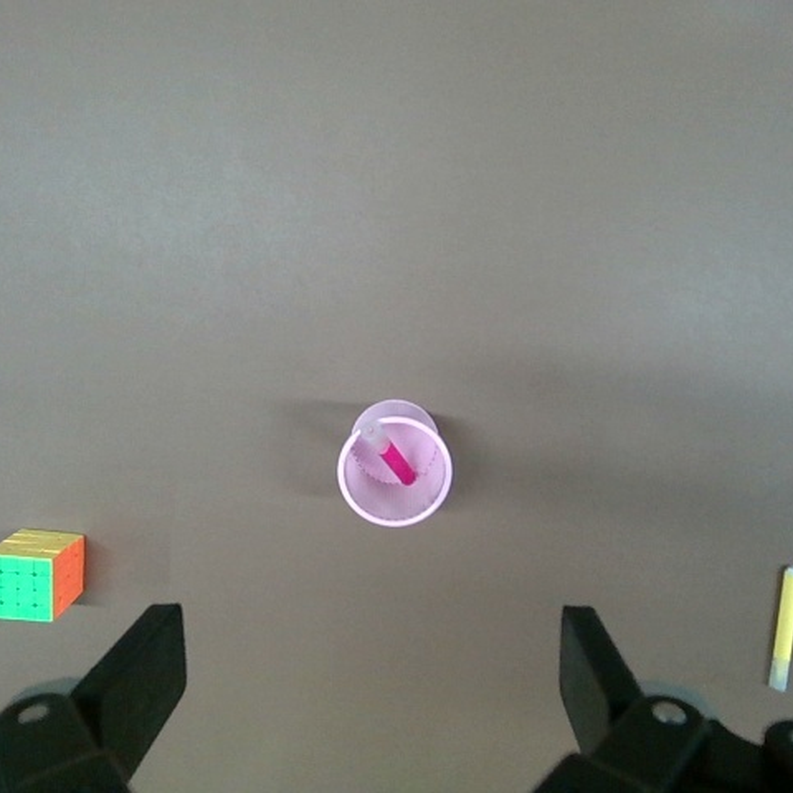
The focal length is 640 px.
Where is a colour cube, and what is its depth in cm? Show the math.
Position in the image: (35, 570)
Opposite edges: (33, 529), (33, 620)
Span in the image = 620 - 529 = 91 px
True span ≈ 8.3 cm
Depth = focal length × true span / span in the image = 640 × 8.3 / 91 = 58.4 cm
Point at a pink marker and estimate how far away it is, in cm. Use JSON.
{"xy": [372, 433], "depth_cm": 49.0}
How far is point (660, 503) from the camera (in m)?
0.620
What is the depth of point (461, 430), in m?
0.600
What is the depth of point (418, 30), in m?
0.538
